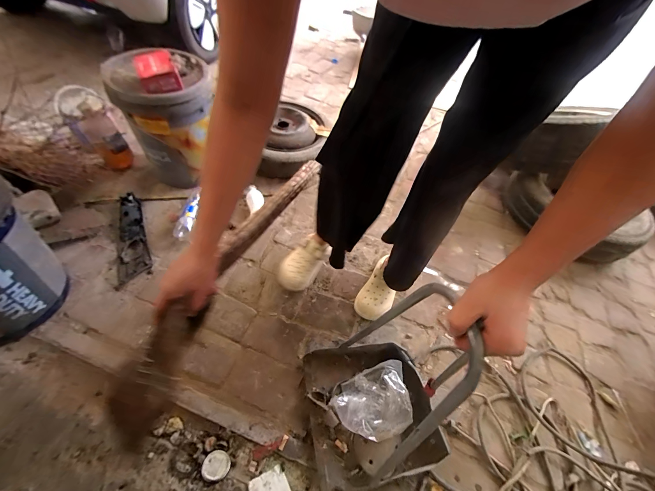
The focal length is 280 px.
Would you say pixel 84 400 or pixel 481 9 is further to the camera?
pixel 84 400

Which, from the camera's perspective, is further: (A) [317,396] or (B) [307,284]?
(B) [307,284]

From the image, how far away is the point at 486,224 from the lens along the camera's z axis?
1.195 metres

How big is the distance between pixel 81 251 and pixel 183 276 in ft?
2.232

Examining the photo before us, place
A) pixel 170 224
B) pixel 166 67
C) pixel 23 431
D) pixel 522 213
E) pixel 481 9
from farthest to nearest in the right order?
pixel 522 213
pixel 170 224
pixel 166 67
pixel 23 431
pixel 481 9

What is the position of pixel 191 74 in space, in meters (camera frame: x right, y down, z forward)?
(-0.434, -0.547, 0.895)

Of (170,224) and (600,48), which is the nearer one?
(600,48)

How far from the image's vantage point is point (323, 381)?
28.71 inches

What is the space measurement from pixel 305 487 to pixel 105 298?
70.5cm

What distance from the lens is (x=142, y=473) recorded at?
575 millimetres

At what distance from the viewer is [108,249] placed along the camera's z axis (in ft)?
2.864

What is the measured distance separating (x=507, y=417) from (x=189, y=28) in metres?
2.077

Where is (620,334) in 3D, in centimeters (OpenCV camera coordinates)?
(100.2, 30.4, 95.9)

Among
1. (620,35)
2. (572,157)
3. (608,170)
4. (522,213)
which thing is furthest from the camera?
(522,213)

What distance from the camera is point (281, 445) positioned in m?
0.648

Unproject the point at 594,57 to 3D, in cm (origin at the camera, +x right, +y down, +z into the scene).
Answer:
(38.1, -26.8, 40.1)

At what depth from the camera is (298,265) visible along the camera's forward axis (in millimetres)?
868

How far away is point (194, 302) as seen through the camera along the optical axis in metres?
0.442

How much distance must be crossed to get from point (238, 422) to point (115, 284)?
555 millimetres

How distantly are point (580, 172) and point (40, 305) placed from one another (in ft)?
3.508

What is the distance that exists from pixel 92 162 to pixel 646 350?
6.501ft

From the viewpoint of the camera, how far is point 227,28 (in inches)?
11.46

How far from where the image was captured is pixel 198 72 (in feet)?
3.038
